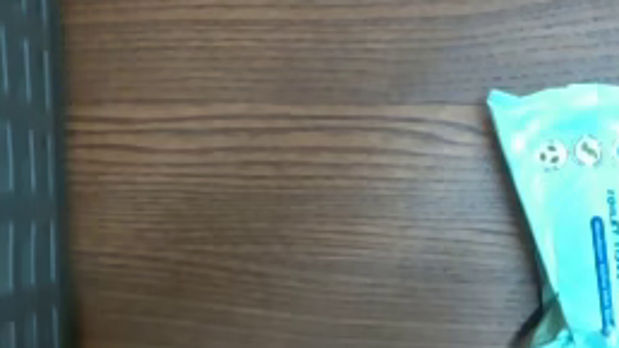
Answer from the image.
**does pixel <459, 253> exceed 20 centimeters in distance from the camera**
Yes

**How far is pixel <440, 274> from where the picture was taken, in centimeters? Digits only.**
35.2

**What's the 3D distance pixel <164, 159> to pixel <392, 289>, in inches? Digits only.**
4.8

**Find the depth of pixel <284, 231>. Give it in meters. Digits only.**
0.362

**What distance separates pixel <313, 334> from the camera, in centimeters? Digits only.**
35.9

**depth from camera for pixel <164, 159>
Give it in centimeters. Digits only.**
37.1

